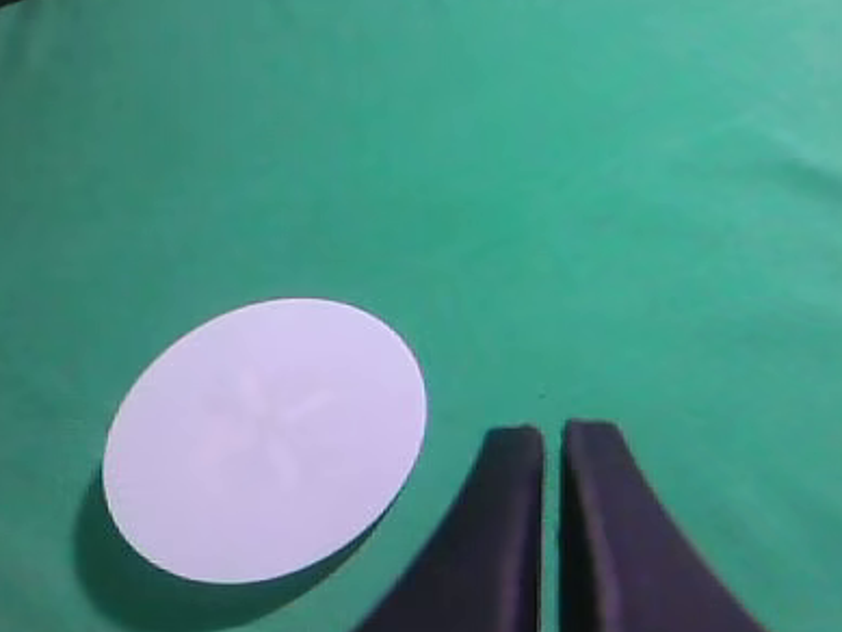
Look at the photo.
Input: The round white plate less wide than 20 centimetres?
Output: Yes
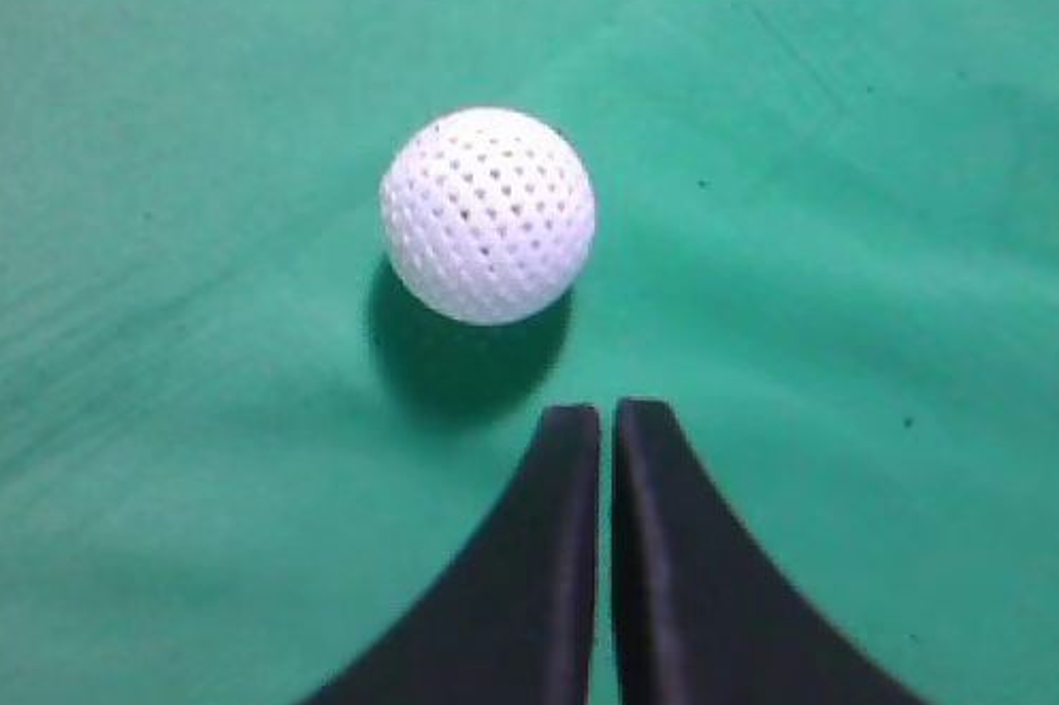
Input: The white dimpled ball less wide than 1.8 centimetres?
Output: No
